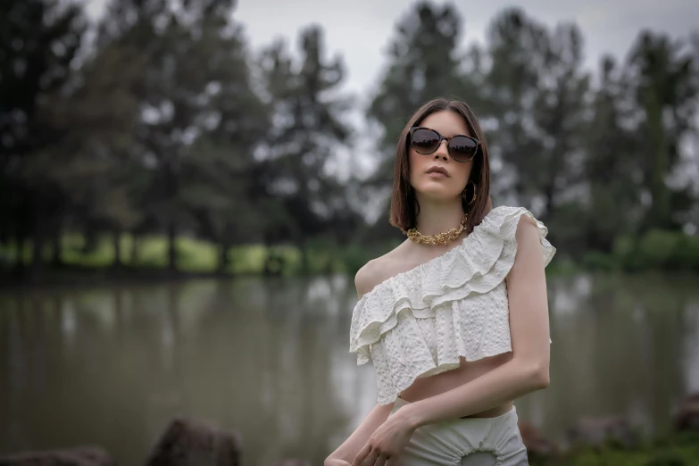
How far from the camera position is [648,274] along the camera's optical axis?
17.7 m

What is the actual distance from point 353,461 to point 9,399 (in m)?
7.72

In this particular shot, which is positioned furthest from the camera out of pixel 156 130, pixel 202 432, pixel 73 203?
pixel 156 130

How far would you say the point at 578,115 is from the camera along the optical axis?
20.4 meters

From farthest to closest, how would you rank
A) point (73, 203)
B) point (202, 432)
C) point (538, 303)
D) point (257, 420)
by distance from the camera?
1. point (73, 203)
2. point (257, 420)
3. point (202, 432)
4. point (538, 303)

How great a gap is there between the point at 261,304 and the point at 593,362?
8.46 meters

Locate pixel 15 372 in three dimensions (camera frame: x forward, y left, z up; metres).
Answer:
(8.93, 4.49, -1.88)

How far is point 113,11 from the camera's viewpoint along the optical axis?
22906mm

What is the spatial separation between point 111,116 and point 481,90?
10547 millimetres

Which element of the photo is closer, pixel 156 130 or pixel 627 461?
pixel 627 461

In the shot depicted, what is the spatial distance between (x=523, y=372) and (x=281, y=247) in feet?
80.5

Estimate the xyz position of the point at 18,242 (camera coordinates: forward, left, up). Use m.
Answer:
(19.45, 9.71, -0.27)

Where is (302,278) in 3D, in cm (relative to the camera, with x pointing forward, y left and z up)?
(2342, 167, -162)

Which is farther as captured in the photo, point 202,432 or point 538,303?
point 202,432

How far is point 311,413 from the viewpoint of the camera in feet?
24.4

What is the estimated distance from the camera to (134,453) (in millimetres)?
6160

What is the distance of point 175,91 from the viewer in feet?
75.0

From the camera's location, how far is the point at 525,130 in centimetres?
1978

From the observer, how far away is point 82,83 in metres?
18.4

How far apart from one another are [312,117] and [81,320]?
14.0 m

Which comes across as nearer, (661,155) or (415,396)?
(415,396)

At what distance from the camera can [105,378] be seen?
8.85 metres

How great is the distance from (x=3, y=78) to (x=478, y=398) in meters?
19.5
